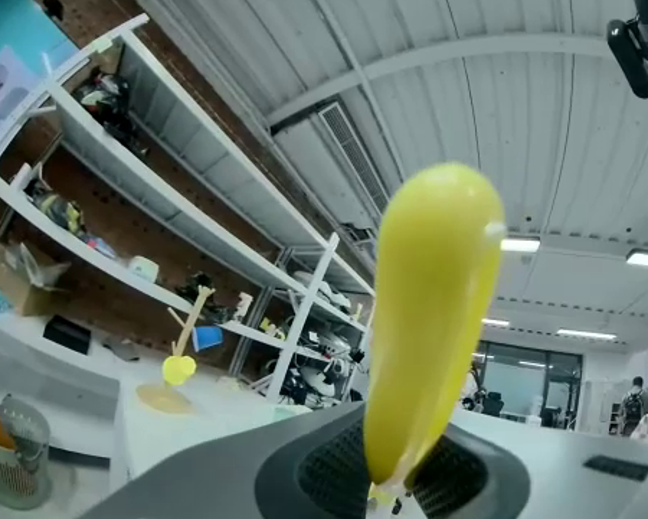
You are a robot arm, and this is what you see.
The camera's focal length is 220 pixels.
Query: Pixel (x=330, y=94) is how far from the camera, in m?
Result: 1.568 m
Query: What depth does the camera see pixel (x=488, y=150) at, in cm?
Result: 145.4 cm
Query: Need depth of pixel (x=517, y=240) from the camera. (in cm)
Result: 155.0 cm
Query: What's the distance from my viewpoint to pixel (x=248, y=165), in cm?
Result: 134.0 cm
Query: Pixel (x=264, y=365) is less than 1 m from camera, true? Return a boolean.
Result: False
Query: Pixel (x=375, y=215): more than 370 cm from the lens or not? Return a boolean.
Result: False
